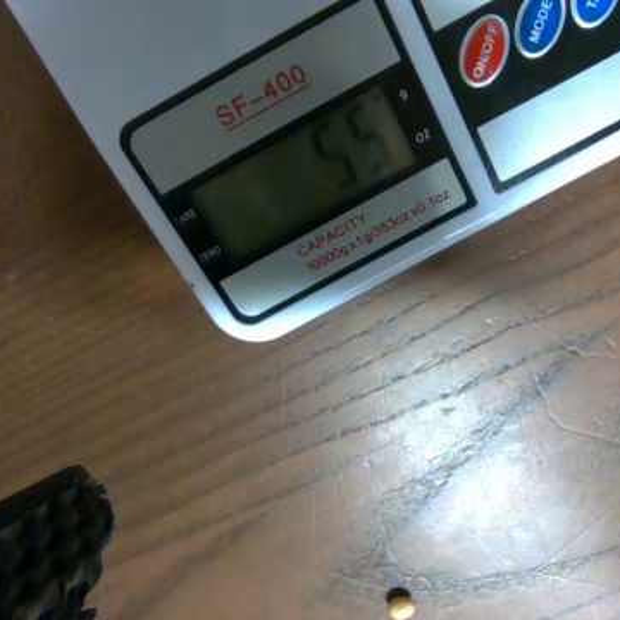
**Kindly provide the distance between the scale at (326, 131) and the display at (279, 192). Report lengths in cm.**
Around 2 centimeters.

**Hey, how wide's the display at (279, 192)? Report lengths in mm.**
Around 21 millimeters.

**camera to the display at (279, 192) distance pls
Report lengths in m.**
Around 0.14 meters.

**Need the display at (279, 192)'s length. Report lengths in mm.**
Around 52 millimeters.

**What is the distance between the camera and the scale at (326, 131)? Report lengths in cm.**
Around 13 centimeters.

